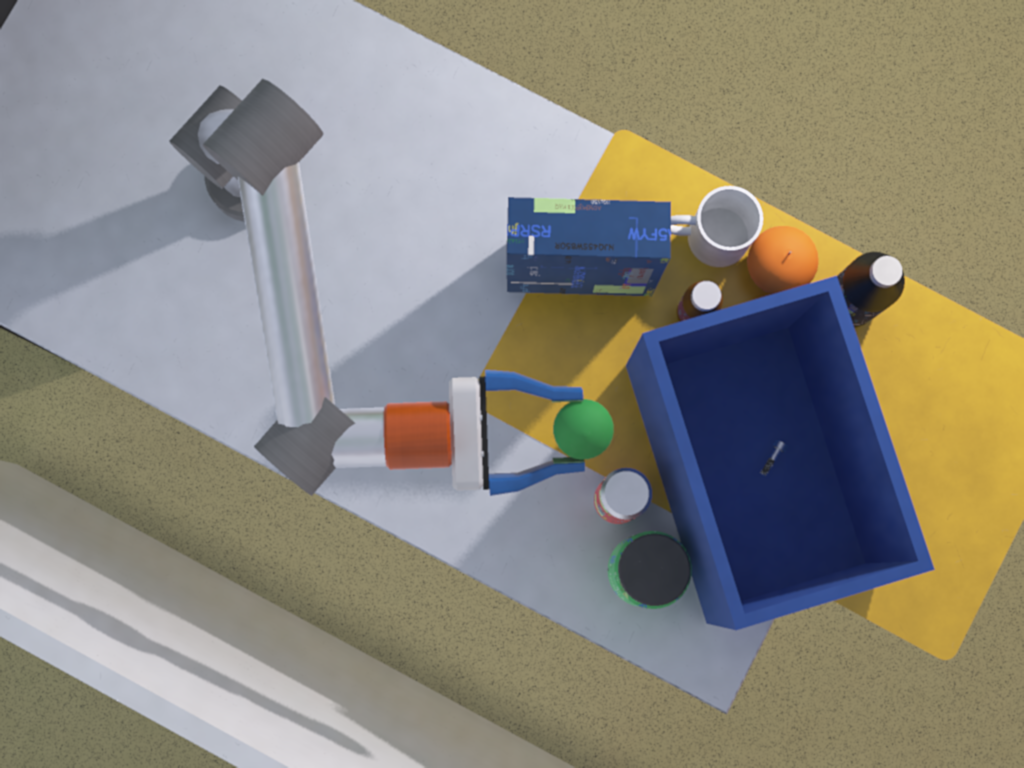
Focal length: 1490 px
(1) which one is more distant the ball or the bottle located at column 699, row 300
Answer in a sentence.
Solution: The bottle is further.
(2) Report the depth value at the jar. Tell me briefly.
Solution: Somewhere near 1.52 m.
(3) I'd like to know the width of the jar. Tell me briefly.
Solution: Just about 0.09 m.
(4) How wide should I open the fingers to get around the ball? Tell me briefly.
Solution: Around 0.05 m across.
